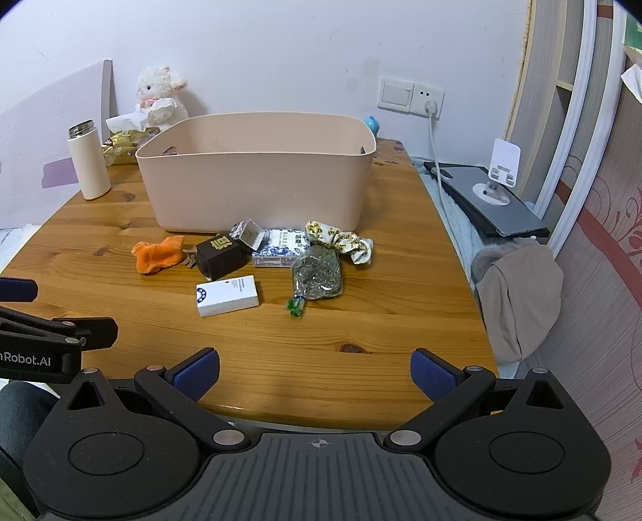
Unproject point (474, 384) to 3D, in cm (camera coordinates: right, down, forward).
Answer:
(4.8, 3.1, 7.9)

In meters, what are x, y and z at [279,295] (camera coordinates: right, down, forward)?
(-0.039, 0.013, 0.310)

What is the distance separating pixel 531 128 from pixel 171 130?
92.2 centimetres

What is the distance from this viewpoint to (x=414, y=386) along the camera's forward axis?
9.45 inches

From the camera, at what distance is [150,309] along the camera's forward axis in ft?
0.928

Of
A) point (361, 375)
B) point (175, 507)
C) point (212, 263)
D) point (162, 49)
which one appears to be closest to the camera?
point (175, 507)

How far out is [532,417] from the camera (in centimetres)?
5.5

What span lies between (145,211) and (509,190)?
0.840 meters

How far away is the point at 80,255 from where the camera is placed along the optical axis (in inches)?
13.44

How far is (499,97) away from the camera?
60.9 centimetres

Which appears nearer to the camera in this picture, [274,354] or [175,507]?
[175,507]

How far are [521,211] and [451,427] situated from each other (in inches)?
28.57

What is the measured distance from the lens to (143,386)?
7.4cm

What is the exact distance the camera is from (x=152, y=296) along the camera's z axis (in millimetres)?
296

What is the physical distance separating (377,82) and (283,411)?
0.769m

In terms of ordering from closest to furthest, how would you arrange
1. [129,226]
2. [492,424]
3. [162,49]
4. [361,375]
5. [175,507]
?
[175,507] < [492,424] < [361,375] < [129,226] < [162,49]

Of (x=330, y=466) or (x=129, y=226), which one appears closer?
(x=330, y=466)

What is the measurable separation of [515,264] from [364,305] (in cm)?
38.4

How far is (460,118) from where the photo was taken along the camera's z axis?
2.220ft

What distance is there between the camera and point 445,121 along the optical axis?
692mm

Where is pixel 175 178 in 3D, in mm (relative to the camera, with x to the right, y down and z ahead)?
(-163, -120, 304)

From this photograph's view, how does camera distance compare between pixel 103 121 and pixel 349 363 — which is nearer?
pixel 349 363

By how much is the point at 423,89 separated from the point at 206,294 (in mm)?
736
